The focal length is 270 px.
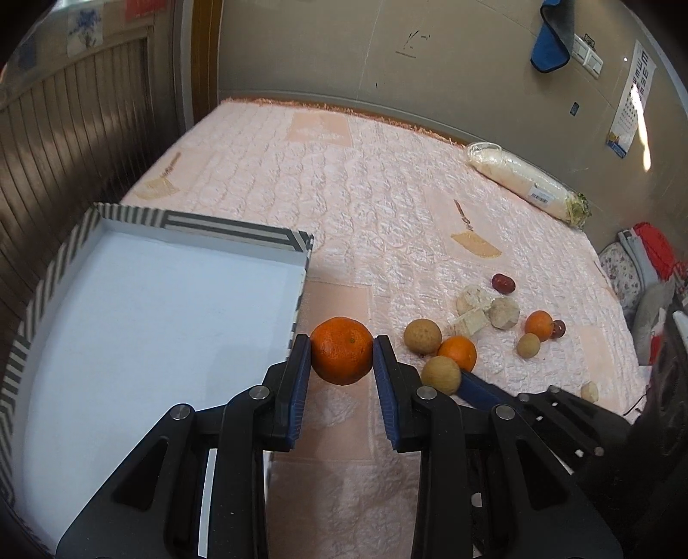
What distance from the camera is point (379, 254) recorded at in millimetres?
242

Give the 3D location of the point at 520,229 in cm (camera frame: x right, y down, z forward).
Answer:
(28.5, -8.2, 34.3)

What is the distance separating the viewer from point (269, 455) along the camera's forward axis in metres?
0.130

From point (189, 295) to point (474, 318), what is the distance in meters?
0.219

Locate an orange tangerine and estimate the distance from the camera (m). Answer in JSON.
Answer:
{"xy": [342, 351], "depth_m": 0.118}

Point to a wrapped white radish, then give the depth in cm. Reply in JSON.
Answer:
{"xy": [523, 179], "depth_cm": 37.0}

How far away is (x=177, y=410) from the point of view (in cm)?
6.7

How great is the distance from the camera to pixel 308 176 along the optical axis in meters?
0.293

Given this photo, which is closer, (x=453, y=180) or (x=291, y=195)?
(x=291, y=195)

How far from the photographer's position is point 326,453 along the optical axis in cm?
13.8

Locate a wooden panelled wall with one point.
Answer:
(65,142)

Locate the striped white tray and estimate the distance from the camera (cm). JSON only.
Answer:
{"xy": [172, 224], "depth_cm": 18.5}

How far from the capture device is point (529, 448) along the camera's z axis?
49mm

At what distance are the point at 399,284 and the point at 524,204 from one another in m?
0.370

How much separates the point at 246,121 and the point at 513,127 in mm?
717

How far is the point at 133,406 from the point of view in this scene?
121 mm

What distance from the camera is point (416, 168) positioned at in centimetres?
36.5

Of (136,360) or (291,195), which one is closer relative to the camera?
(136,360)

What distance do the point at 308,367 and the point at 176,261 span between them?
158 mm

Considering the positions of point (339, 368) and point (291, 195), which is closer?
point (339, 368)

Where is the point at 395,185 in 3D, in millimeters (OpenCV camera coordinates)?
(72, -124, 321)
